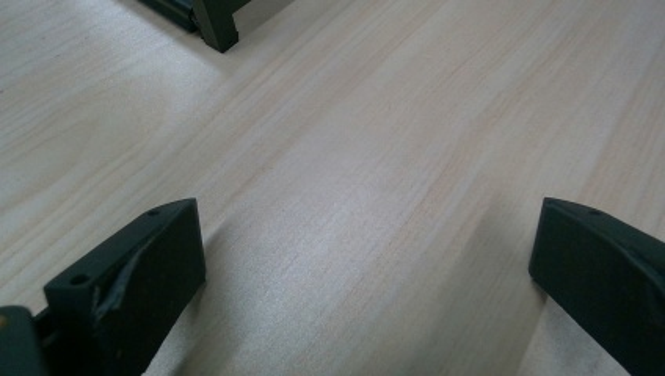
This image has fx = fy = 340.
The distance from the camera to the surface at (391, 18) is 186 millimeters.
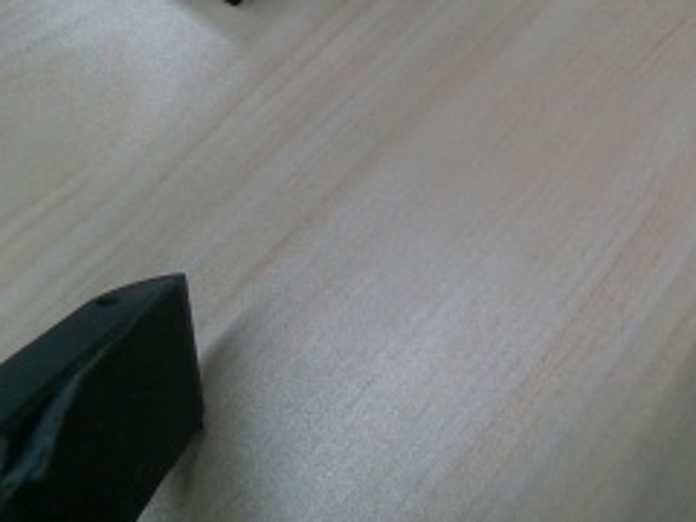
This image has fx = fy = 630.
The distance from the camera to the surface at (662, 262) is 130 millimeters.
